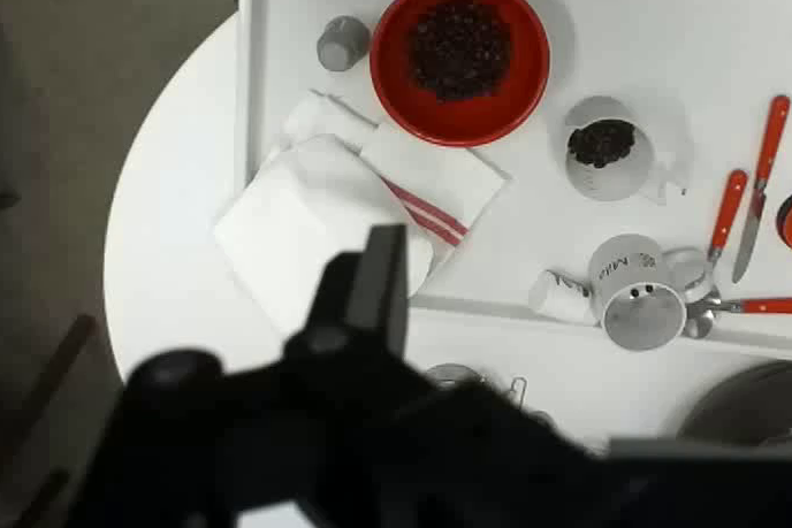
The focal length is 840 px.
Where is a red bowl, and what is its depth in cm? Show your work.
Position in the image: (474, 122)
Edge pixels: (370, 60), (549, 60)
Size in the image = 549 − 370 = 179 px
Physical size ≈ 16.9 cm
Depth = focal length × physical size / size in the image = 840 × 16.9 / 179 = 79.3 cm
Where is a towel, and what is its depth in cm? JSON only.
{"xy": [324, 207], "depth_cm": 81.8}
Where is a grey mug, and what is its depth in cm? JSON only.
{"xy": [622, 265], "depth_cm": 86.7}
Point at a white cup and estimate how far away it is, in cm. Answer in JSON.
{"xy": [558, 297], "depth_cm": 89.8}
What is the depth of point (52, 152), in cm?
175.2
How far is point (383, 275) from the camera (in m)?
0.13
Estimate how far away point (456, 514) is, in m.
0.09
